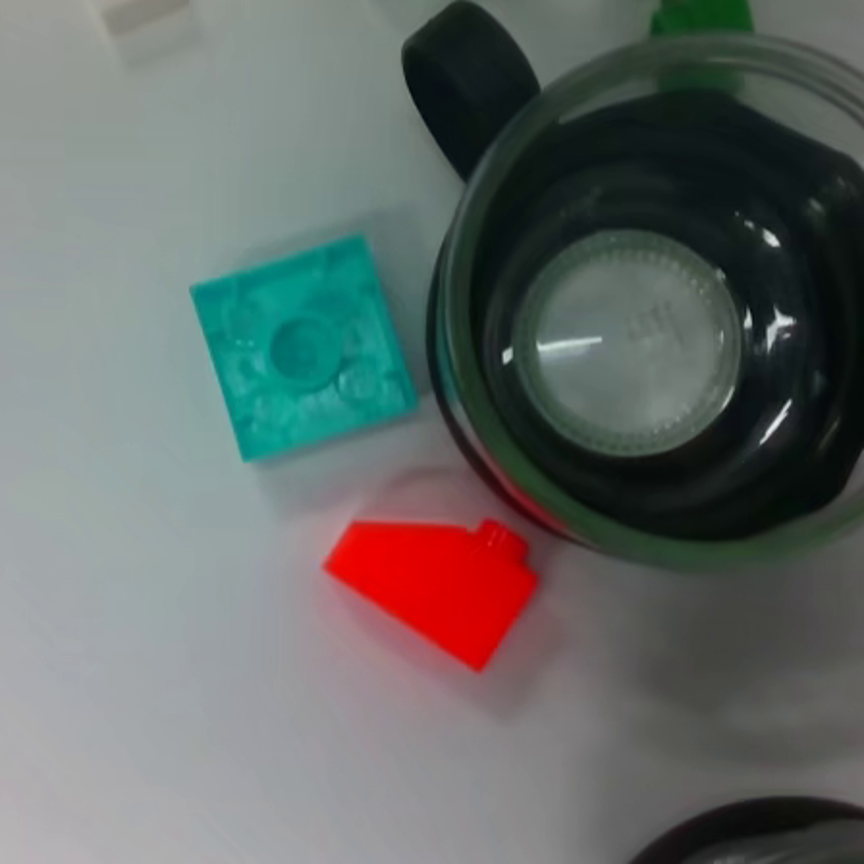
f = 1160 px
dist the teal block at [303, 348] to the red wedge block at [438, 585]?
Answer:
Straight line: 4.8cm.
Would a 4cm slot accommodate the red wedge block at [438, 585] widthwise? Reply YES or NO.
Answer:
YES
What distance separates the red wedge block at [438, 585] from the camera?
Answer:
It's 20.4cm away.
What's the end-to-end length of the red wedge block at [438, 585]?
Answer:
Around 3.0cm long.
